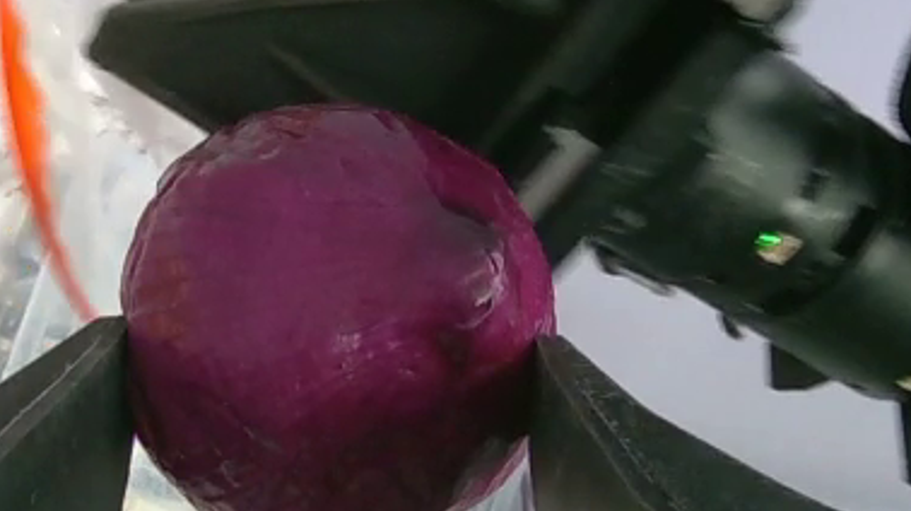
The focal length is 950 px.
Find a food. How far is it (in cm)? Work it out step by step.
Position in the image: (341, 275)
Edge pixels: (128, 333), (548, 333)
Size in the image = 548 − 128 = 420 px
Actual size ≈ 6.0 cm
Depth = focal length × actual size ÷ size in the image = 950 × 6.0 ÷ 420 = 13.6 cm
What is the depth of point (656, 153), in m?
0.18
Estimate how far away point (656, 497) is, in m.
0.08
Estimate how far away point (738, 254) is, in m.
0.20
